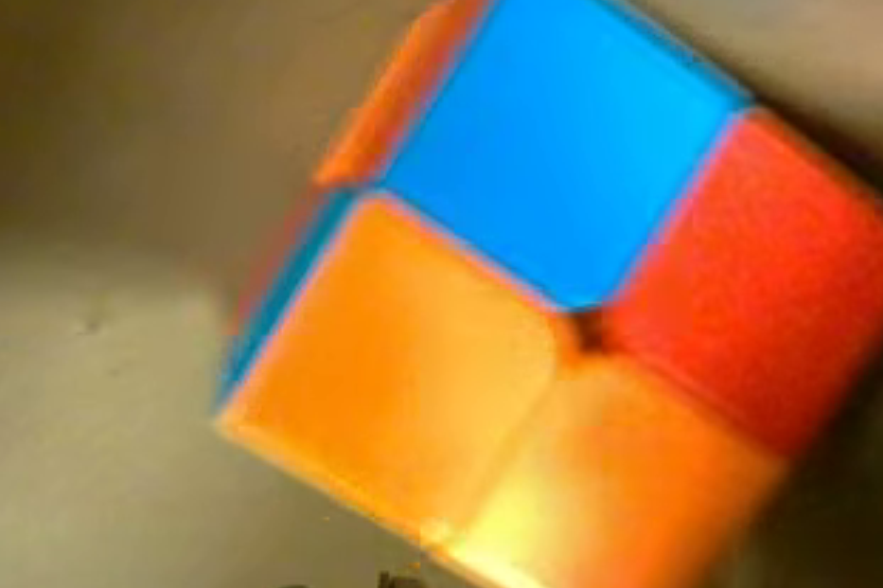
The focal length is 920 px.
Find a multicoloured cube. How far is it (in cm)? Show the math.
Location: (566, 186)
Endpoints: (398, 532), (726, 75)
Apparent size = sqrt((726 - 398)^2 + (532 - 75)^2) = 563 px
Physical size: about 5.2 cm
Distance = focal length * physical size / apparent size = 920 * 5.2 / 563 = 8.5 cm
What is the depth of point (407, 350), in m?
0.085
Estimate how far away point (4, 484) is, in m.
0.134
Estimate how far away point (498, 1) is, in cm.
8.2
